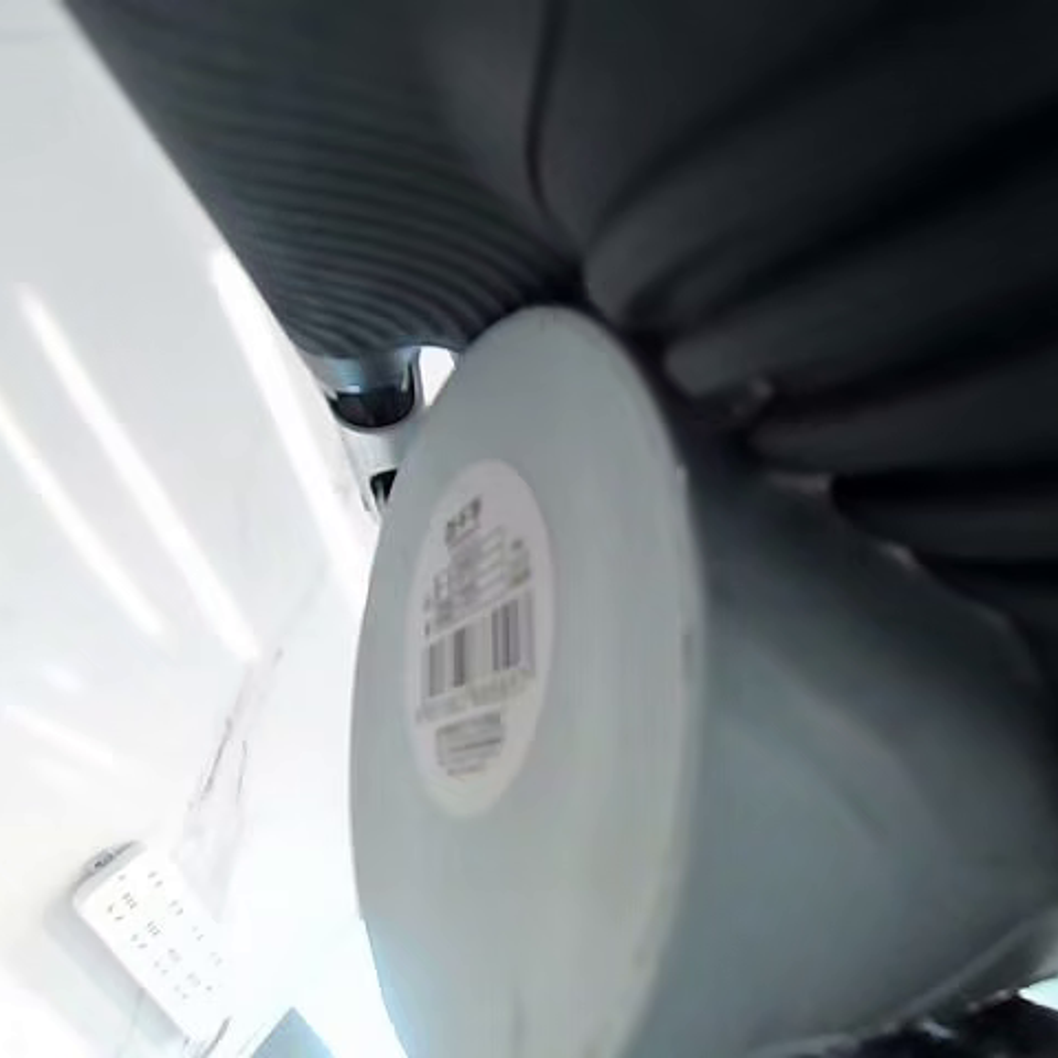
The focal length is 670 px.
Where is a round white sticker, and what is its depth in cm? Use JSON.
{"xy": [481, 589], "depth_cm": 8.5}
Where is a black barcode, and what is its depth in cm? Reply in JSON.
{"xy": [490, 644], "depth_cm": 8.3}
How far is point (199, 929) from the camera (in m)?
0.63
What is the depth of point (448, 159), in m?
0.07
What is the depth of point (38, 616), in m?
0.49
